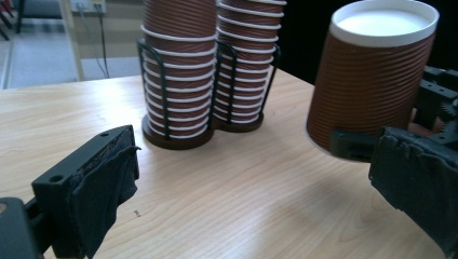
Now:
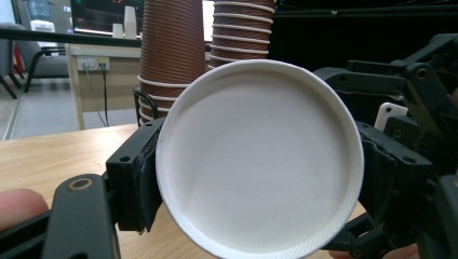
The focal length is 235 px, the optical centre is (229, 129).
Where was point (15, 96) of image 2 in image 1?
[7, 37]
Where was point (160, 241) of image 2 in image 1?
[168, 198]
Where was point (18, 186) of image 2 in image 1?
[24, 138]
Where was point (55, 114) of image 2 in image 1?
[52, 60]
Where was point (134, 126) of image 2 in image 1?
[137, 79]
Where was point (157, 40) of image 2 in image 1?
out of view
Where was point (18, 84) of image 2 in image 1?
[9, 24]
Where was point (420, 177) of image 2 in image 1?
out of view
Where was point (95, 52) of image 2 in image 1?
out of view
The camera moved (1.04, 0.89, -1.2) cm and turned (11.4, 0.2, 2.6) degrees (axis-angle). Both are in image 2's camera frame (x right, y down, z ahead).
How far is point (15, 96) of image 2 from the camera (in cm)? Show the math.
Same point in image 1: (7, 37)
Lens distortion: small
Without the rotation = (7, 37) rotated by (-11.4, -0.2, -2.6) degrees = (14, 97)
Disparity in x = 14 - 15 = -1 px, too small to triangulate
Depth by eye: about 267.9 cm
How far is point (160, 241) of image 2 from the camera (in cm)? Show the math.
Same point in image 1: (168, 198)
Lens distortion: small
Without the rotation = (168, 198) rotated by (-11.4, -0.2, -2.6) degrees = (166, 256)
Disparity in y = 256 - 241 = 15 px
Pixels from centre = 256 - 129 = 127 px
Depth = (focal length * move down - pixels from centre * move ahead) / disparity = (235 * 0.89 - 127 * (-1.2)) / 15 = (209.15 - (-152.4)) / 15 = 361.55 / 15 = 24.1 cm
